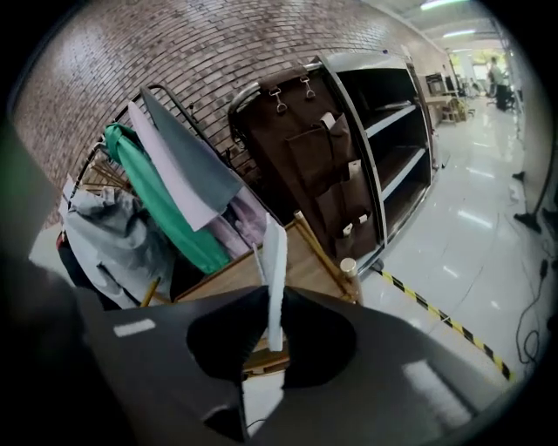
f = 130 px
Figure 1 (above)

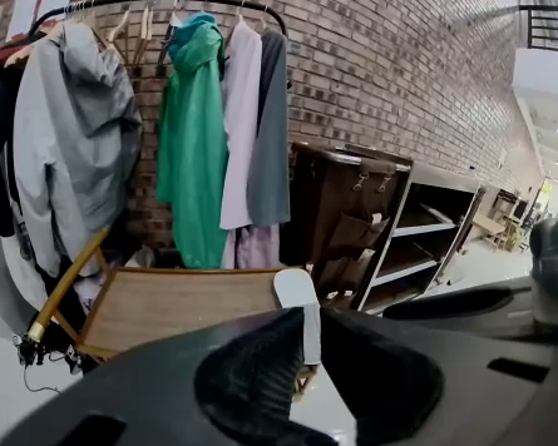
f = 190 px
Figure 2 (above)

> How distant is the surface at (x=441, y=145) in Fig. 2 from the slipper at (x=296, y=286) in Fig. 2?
168.4 centimeters.
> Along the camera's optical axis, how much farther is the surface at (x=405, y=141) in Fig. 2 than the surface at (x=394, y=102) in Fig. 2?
16.3 centimeters.
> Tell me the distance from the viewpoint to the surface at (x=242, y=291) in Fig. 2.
56.6 centimeters.
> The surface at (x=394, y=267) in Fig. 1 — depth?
65.5 centimeters.
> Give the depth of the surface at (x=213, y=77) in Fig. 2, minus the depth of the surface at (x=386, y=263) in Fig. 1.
-30.3 centimeters.
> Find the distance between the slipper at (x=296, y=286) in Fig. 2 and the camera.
56.3 centimeters.
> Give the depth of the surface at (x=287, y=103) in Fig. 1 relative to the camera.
28.8 centimeters.
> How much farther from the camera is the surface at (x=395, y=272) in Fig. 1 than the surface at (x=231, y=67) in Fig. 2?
20.2 centimeters.
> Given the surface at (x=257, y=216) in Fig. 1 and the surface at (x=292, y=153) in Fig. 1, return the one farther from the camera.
The surface at (x=257, y=216) in Fig. 1.
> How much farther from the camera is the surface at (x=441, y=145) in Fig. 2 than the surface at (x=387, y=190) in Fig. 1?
65.5 centimeters.
